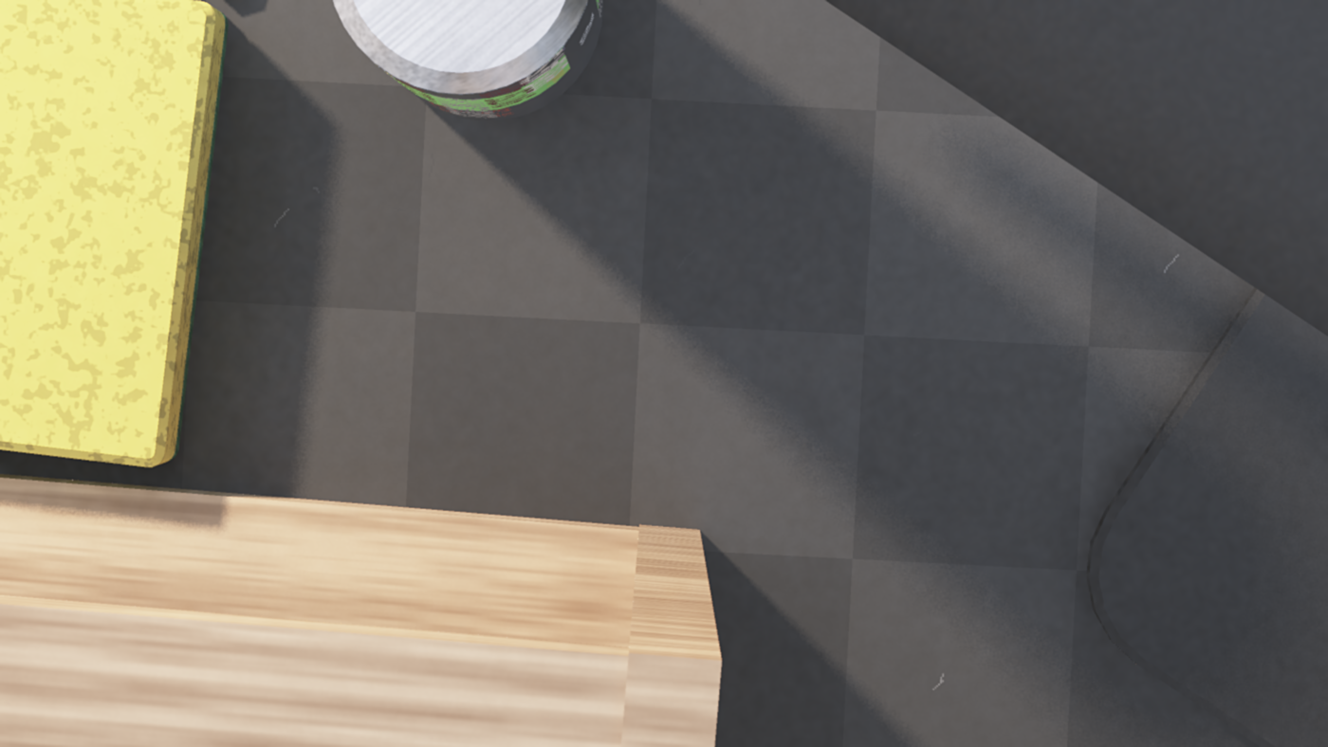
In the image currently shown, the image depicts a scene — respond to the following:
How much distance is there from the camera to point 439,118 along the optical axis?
35.52 inches

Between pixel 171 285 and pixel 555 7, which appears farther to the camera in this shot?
pixel 171 285

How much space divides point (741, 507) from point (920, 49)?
15.2 cm

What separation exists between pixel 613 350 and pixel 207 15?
0.121m

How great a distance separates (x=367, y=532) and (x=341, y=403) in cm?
3.3

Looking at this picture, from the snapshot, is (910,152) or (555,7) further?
(910,152)

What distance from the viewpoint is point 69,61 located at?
872 mm

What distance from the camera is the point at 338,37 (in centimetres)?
90.2

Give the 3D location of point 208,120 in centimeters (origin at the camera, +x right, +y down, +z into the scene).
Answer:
(-10.3, -5.7, 88.4)

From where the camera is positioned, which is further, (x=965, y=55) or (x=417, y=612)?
(x=417, y=612)

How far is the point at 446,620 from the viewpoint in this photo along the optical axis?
891 millimetres

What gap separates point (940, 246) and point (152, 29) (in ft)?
0.615

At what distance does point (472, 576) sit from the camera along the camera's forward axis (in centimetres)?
89.1

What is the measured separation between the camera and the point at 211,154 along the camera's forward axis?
2.944 feet

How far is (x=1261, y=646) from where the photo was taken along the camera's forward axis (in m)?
0.895

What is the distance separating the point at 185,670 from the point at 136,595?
1.004 ft

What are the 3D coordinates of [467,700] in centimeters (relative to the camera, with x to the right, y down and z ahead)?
(-3.0, 4.9, 58.9)

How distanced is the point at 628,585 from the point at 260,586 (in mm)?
84

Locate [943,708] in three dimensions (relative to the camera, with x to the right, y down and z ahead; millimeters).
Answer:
(65, 78, 905)

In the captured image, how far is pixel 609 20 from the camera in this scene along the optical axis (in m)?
0.902

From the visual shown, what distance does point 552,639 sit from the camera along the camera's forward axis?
891mm
